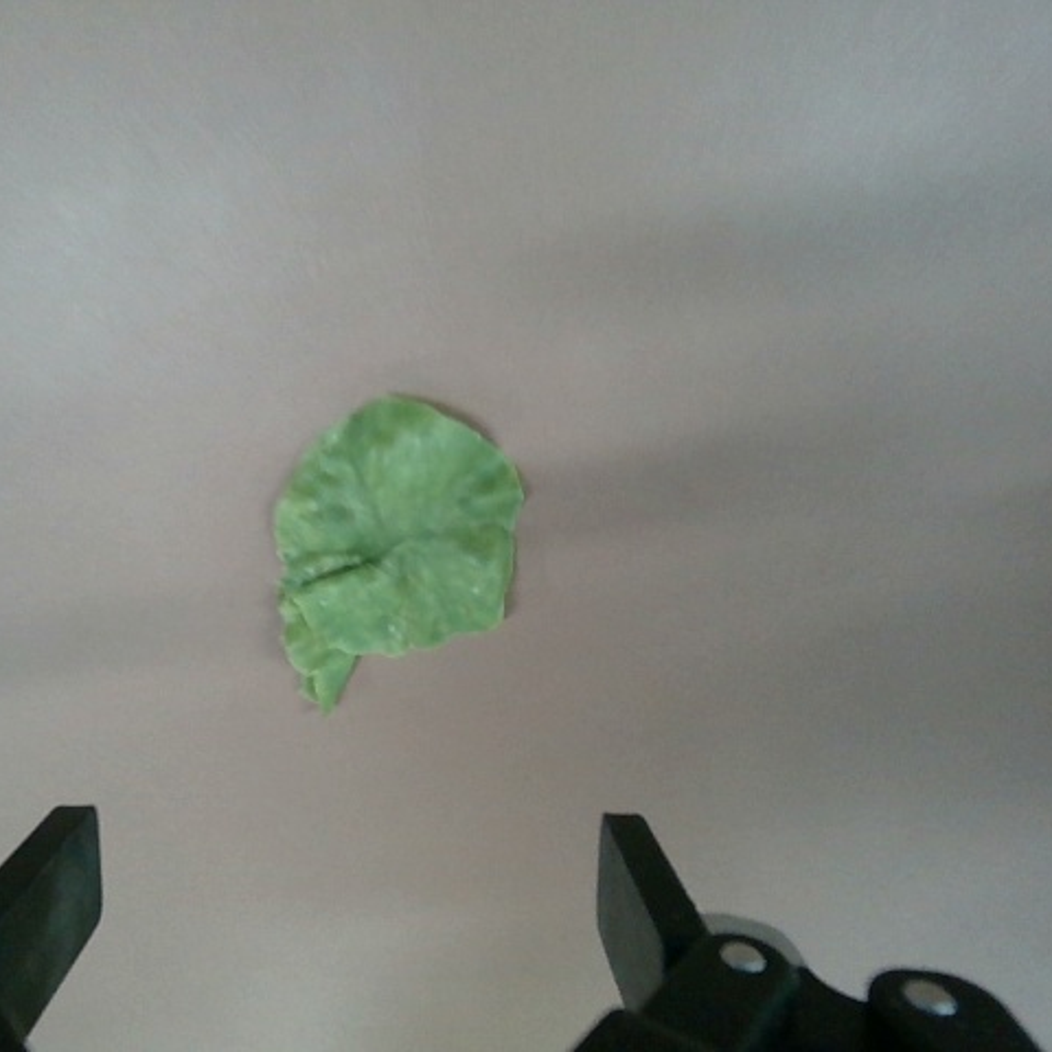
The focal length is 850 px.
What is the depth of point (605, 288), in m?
0.34
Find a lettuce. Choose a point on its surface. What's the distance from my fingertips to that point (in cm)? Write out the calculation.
Where the fingertips would meet: pixel (352, 856), depth ≈ 16.4 cm
Lettuce: pixel (399, 546), depth ≈ 36.4 cm
Forward = object depth − fingertip depth = 36.4 − 16.4 = 20.0 cm
Right of the fingertips ≈ 0.8 cm
Down from the fingertips ≈ -5.7 cm
Total distance = √(forward² + right² + down²) = √(20.0² + 0.8² + (-5.7)²) = 20.8 cm
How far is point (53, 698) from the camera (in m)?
0.41
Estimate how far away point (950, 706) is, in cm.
38.8
